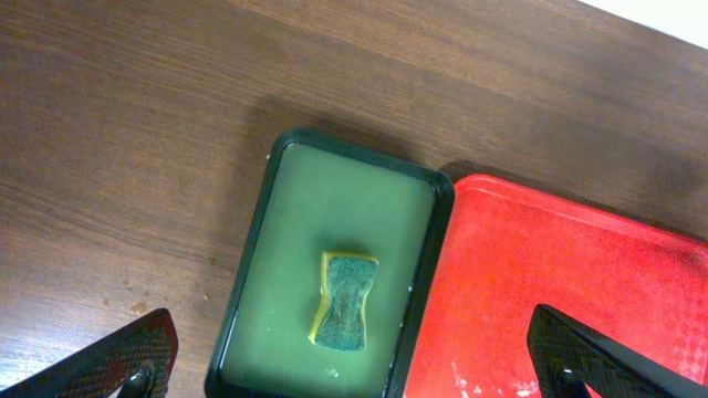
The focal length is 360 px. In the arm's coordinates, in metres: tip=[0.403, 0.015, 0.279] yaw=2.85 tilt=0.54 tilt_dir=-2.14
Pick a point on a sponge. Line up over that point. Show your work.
Sponge: at (337, 332)
Spot straight below the gripper: (310, 247)
Error right in the image: about 0.027 m
Error up in the image: about -0.082 m
Image right, in the arm's axes = (cos(yaw), sin(yaw)) = (cos(2.85), sin(2.85)) = (-0.958, 0.287)
Image up, in the arm's axes = (-sin(yaw), cos(yaw)) = (-0.287, -0.958)
Move = error right * image right + error up * image up = 0.027 * (-0.958, 0.287) + (-0.082) * (-0.287, -0.958) = (-0.002, 0.086) m
Target = tip + move = (0.403, 0.015) + (-0.002, 0.086) = (0.401, 0.101) m
Length of the move = sqrt((-0.002)^2 + 0.086^2) = 0.086 m
Lined up before the move (within 0.02 m)? 0.086 >= 0.02, so no
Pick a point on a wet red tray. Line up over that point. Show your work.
Wet red tray: at (537, 249)
Spot straight below the gripper: (310, 247)
Error right in the image: about 0.264 m
Error up in the image: about -0.004 m
Image right, in the arm's axes = (cos(yaw), sin(yaw)) = (cos(2.85), sin(2.85)) = (-0.958, 0.287)
Image up, in the arm's axes = (-sin(yaw), cos(yaw)) = (-0.287, -0.958)
Move = error right * image right + error up * image up = 0.264 * (-0.958, 0.287) + (-0.004) * (-0.287, -0.958) = (-0.252, 0.080) m
Target = tip + move = (0.403, 0.015) + (-0.252, 0.080) = (0.151, 0.095) m
Length of the move = sqrt((-0.252)^2 + 0.080^2) = 0.264 m
Lined up before the move (within 0.02 m)? 0.264 >= 0.02, so no
